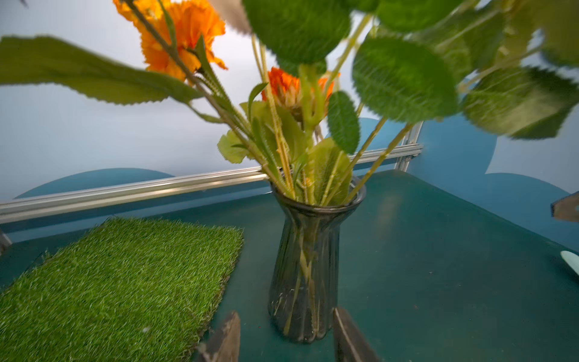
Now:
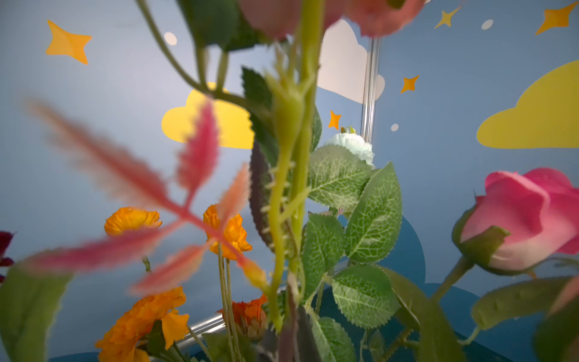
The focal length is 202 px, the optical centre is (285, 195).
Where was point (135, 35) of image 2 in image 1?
out of view
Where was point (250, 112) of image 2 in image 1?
moved
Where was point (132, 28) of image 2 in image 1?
out of view
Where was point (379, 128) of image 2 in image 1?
out of view
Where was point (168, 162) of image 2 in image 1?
out of view
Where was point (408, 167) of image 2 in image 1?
hidden
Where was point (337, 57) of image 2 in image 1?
out of view
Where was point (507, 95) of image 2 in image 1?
out of view
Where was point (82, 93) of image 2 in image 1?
out of view
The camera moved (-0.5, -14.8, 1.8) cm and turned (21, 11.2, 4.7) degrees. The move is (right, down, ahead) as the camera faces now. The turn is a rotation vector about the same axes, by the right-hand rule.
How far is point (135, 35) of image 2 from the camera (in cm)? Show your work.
Same point in image 1: out of view, so can't triangulate
Estimated depth ≈ 35.4 cm
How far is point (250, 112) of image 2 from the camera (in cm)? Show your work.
Same point in image 1: it moved, so can't triangulate
Estimated depth ≈ 7.6 cm
